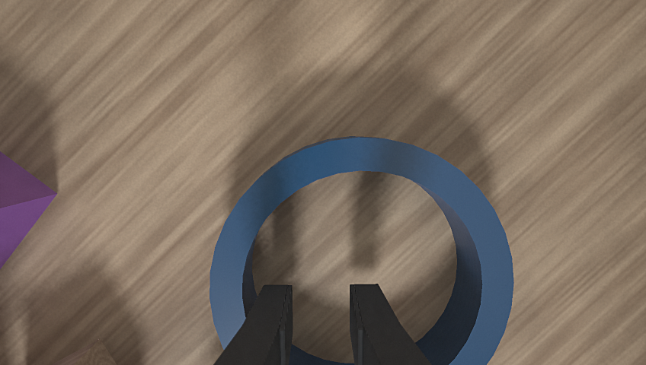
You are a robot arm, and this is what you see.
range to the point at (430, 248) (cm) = 16.2
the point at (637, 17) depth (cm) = 15.4
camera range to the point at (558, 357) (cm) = 16.8
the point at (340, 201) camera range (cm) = 15.8
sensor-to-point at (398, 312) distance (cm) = 16.4
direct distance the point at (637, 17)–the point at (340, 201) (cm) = 12.3
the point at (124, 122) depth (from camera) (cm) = 15.3
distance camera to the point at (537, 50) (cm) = 15.4
